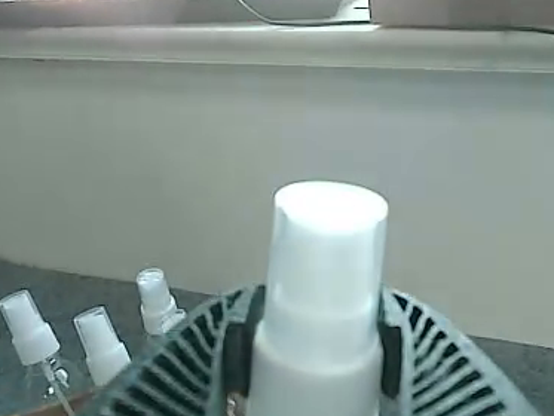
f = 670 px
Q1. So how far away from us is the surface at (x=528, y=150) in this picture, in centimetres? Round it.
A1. It's about 46 cm away.

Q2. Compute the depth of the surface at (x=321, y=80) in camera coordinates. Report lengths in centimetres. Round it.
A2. Close to 51 cm.

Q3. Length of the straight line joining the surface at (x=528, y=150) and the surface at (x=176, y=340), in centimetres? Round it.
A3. approx 41 cm

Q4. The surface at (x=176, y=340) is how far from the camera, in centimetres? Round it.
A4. Roughly 11 cm from the viewpoint.

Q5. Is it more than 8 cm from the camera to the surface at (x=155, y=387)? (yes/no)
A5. Yes

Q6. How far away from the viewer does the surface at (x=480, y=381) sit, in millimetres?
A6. It's about 97 mm away.

